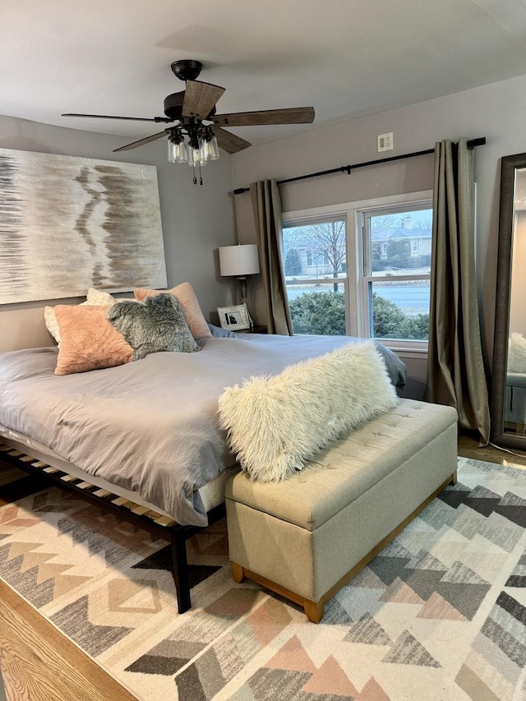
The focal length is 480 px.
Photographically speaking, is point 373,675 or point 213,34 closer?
point 373,675

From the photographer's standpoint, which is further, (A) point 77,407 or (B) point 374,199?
(B) point 374,199

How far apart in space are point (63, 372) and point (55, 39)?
167cm

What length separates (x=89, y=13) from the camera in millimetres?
2010

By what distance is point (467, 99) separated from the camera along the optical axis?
3.25 metres

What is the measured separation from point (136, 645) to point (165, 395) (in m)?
0.97

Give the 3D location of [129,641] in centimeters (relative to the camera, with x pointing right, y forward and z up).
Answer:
(-48, 176, -106)

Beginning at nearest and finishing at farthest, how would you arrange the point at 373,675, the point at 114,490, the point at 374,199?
1. the point at 373,675
2. the point at 114,490
3. the point at 374,199

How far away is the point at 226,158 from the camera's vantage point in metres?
4.62

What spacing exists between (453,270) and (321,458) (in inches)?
75.2

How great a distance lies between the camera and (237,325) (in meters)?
4.45

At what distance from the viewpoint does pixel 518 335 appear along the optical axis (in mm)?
3176

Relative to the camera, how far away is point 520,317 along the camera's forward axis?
124 inches

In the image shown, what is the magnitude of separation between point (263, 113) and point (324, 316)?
229 centimetres

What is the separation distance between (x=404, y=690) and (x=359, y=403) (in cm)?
119

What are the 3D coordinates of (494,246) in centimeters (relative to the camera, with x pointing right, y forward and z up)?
(157, 328, 70)

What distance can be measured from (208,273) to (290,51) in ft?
7.62

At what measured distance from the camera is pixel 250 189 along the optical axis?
14.5 feet

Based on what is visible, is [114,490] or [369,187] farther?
[369,187]

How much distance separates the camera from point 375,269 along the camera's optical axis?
4.00 metres

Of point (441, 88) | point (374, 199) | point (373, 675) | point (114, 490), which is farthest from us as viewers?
point (374, 199)

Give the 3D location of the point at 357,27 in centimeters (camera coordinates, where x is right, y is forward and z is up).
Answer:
(45, 229, 153)

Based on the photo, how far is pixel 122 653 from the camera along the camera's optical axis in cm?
170
